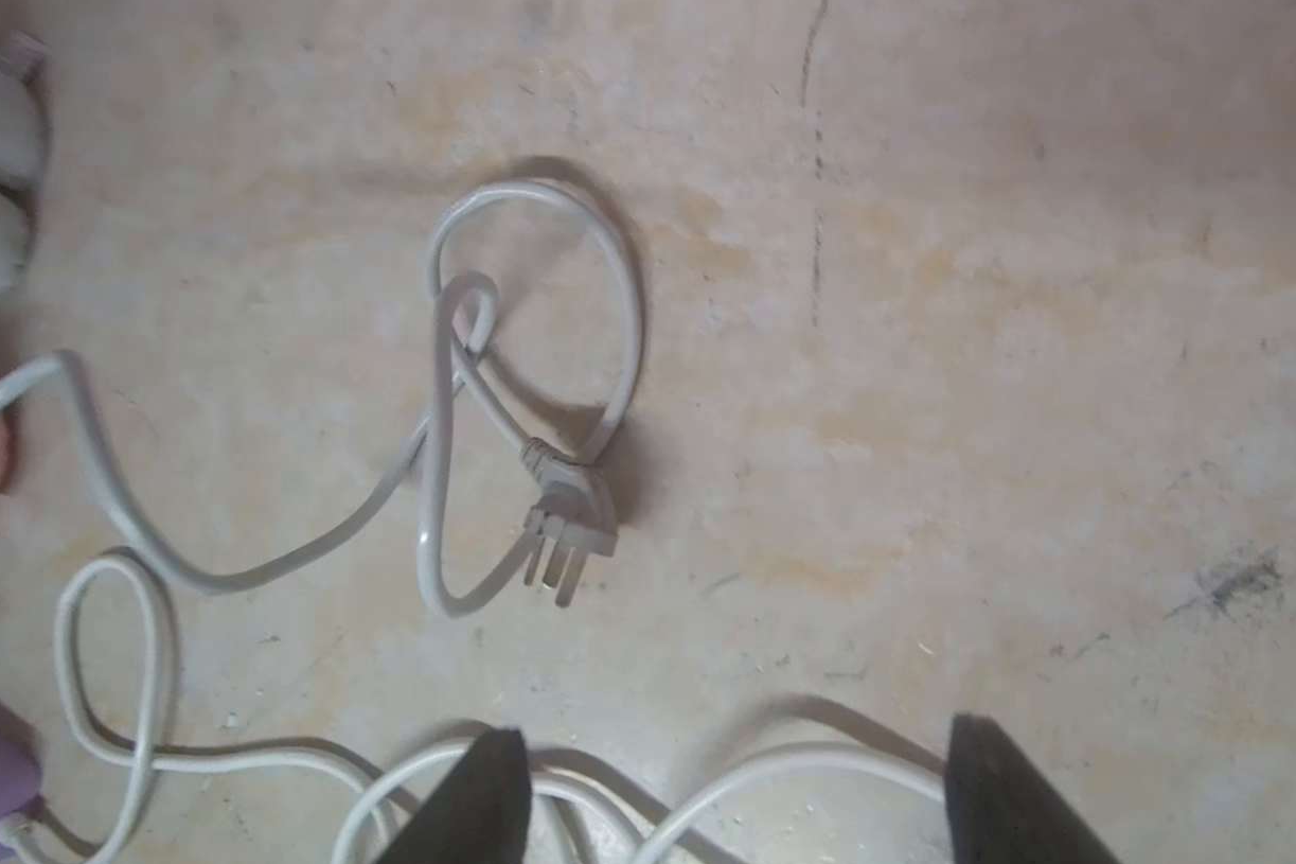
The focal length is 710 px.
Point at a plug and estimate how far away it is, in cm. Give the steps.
Position in the image: (569, 515)
Endpoints: (568, 458), (570, 603)
Apparent span = √((570 - 568)² + (603 - 458)²) = 145 px
True span ≈ 5.8 cm
Distance from the camera = focal length × true span / apparent span = 710 × 5.8 / 145 = 28.4 cm
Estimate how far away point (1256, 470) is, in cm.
22.0
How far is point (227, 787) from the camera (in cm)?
35.2
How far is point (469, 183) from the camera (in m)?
0.337
